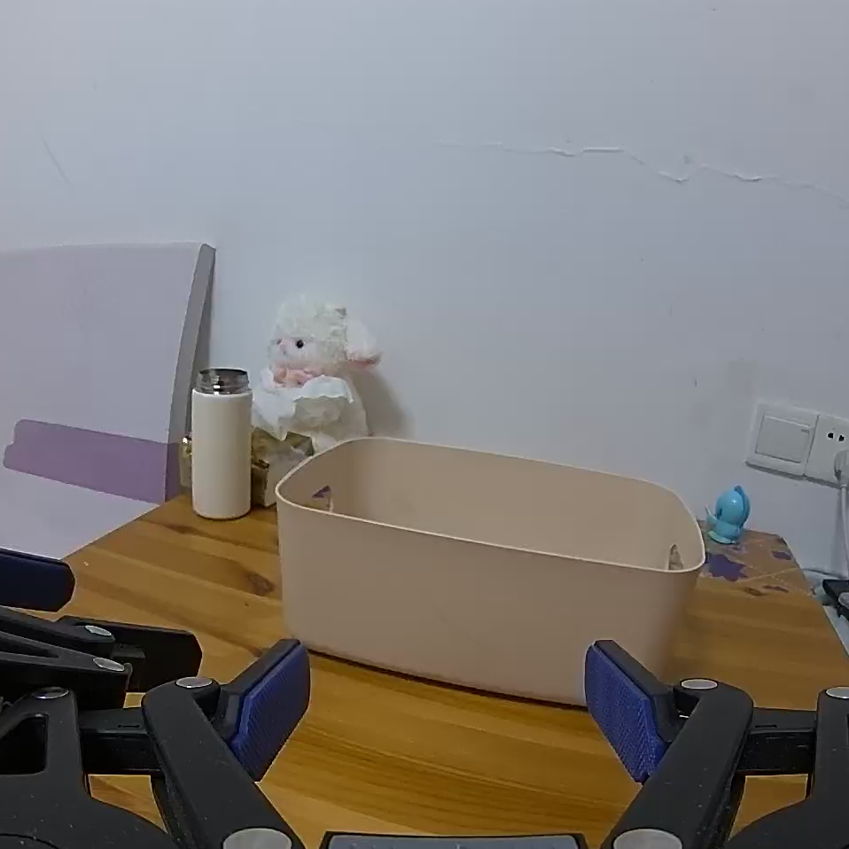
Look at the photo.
Is the beige bin at 443,564 too wide to be grasped by fingers that can open only to 20 in?
Answer: No
Hey, how would you shift the small blue toy at 734,507 so it ends up where the beige bin at 443,564 is? Use the camera's left/right, up/down and forward/back.
Answer: Left: 13.6 in; down: 1.1 in; back: 14.2 in
